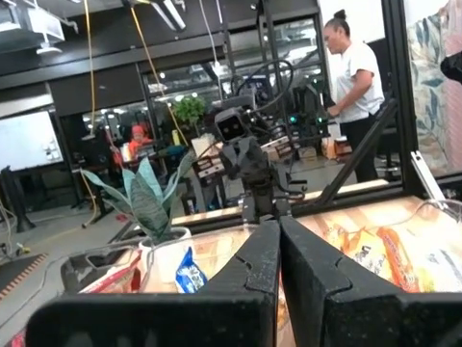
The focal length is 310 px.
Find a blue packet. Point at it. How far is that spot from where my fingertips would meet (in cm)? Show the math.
Where the fingertips would meet: pixel (277, 230), depth ≈ 11.0 cm
Blue packet: pixel (191, 279), depth ≈ 30.2 cm
Forward = object depth − fingertip depth = 30.2 − 11.0 = 19.2 cm
Right of the fingertips ≈ -6.6 cm
Down from the fingertips ≈ 8.0 cm
Distance = √(forward² + right² + down²) = √(19.2² + (-6.6)² + 8.0²) = 21.8 cm
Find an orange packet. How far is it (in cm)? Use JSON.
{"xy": [402, 270], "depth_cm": 34.3}
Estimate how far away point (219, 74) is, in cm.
464.7
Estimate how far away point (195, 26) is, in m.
4.55
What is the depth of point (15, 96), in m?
4.68
